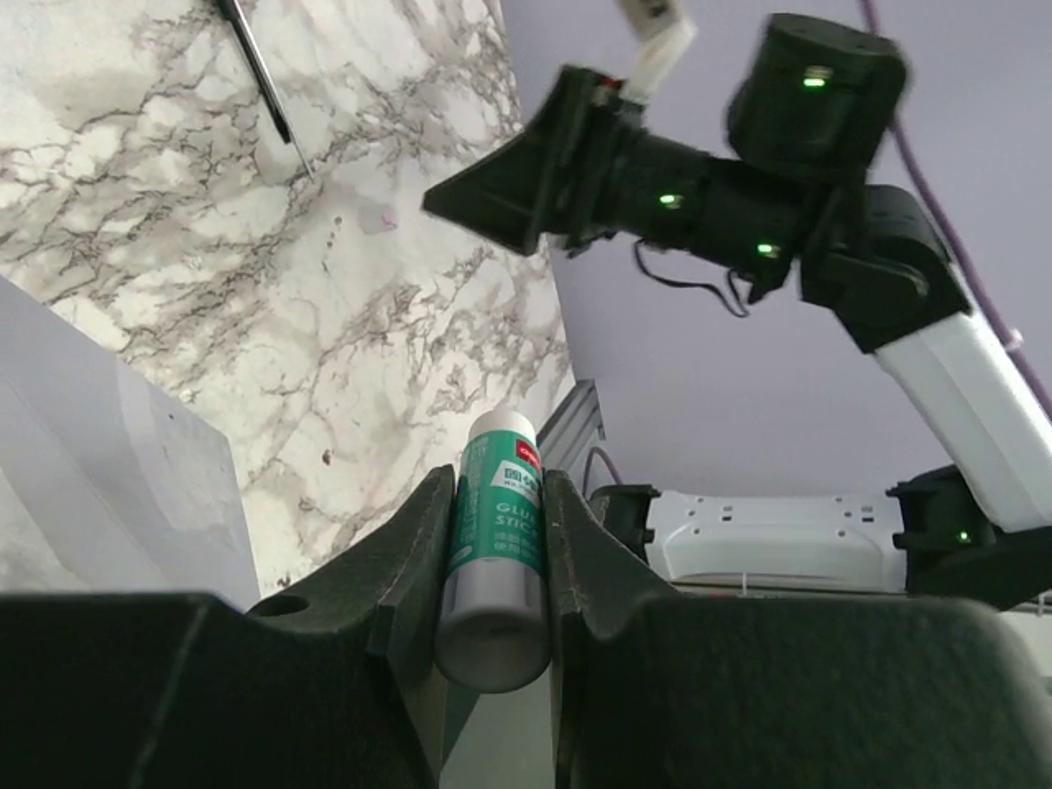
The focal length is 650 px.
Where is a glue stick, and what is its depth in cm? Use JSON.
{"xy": [490, 640], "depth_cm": 4.1}
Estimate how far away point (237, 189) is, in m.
0.35
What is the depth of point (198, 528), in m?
0.30
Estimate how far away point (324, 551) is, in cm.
40.1
